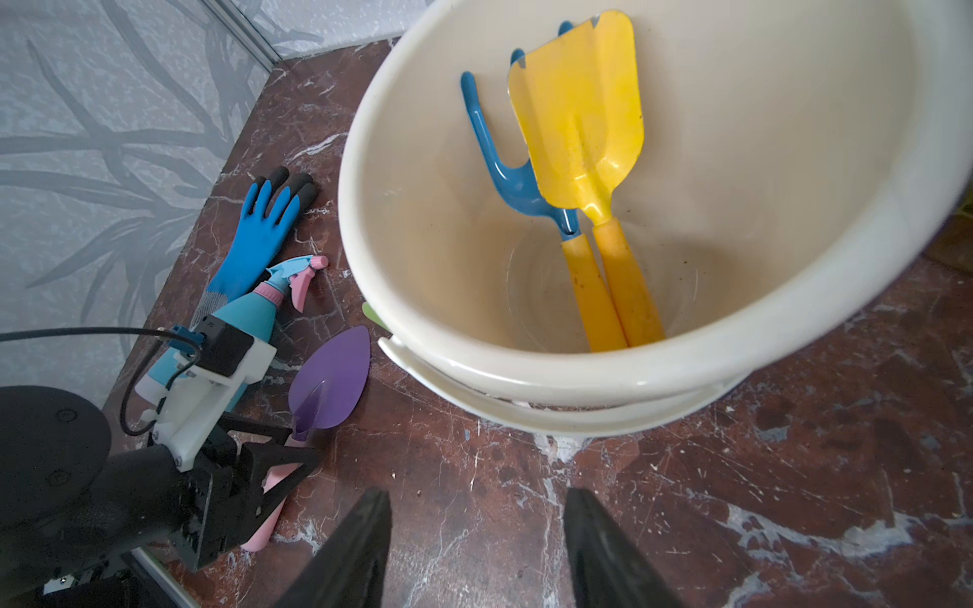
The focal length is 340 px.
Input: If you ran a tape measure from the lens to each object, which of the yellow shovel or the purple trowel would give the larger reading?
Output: The purple trowel.
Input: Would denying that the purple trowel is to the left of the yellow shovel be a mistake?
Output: Yes.
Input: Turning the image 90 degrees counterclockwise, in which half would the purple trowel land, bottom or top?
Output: Bottom.
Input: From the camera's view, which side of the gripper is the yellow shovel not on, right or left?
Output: Left.
